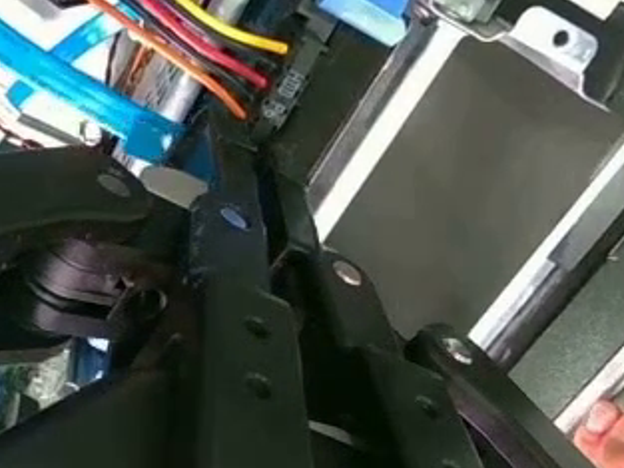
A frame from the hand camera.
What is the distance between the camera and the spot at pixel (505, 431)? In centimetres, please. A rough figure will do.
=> 11 centimetres
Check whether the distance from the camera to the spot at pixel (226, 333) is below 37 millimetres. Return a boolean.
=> False
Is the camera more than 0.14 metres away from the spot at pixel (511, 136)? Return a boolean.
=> True
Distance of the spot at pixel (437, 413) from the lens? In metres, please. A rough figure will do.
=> 0.10 metres
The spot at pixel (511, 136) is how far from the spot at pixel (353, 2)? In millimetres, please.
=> 89 millimetres
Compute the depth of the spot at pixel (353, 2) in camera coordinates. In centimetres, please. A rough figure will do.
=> 15 centimetres
